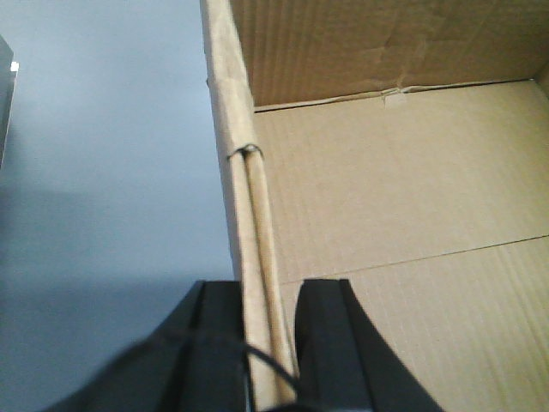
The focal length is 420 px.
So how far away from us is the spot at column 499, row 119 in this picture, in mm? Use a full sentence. From the viewpoint of this photo, the spot at column 499, row 119 is 354 millimeters away.
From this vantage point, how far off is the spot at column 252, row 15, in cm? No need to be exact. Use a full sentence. Looking through the camera, the spot at column 252, row 15 is about 25 centimeters away.
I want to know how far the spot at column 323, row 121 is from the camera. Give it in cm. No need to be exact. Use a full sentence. The camera sees the spot at column 323, row 121 at a depth of 34 centimeters.
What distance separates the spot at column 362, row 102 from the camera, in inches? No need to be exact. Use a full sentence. Relative to the camera, the spot at column 362, row 102 sits at a depth of 14 inches.
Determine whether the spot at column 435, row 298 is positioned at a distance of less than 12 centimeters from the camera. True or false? False
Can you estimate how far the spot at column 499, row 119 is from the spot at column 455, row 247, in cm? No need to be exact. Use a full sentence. Taking depth into account, the spot at column 455, row 247 and the spot at column 499, row 119 are 13 centimeters apart.
